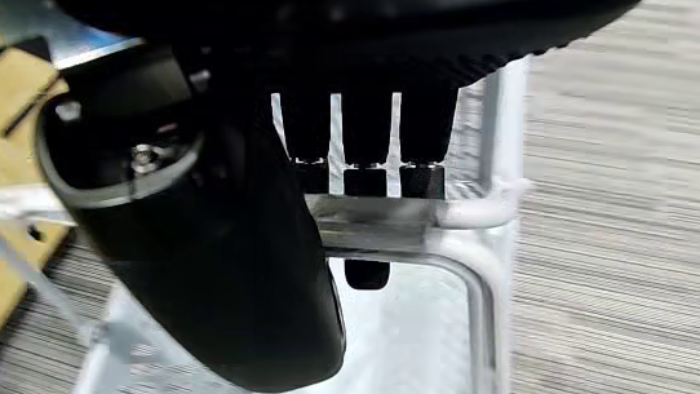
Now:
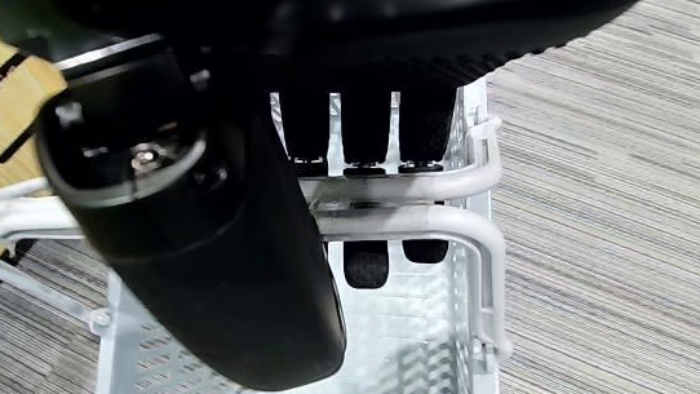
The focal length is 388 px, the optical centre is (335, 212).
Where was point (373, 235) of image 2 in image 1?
moved
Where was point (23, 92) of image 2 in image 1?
hidden
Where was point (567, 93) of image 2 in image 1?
hidden
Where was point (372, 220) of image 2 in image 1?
moved
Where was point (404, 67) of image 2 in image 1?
on the gripper
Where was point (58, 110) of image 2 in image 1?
on the gripper
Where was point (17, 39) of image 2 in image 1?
on the gripper
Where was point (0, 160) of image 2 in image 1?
hidden
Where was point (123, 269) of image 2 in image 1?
on the gripper
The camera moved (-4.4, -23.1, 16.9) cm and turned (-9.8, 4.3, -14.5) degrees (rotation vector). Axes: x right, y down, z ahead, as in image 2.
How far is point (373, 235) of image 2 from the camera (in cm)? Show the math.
Match in image 1: it moved, so can't triangulate
Depth by eye ≈ 11.1 cm
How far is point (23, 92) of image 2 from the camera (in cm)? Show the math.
Match in image 1: hidden, so can't triangulate
Depth by eye ≈ 52.9 cm
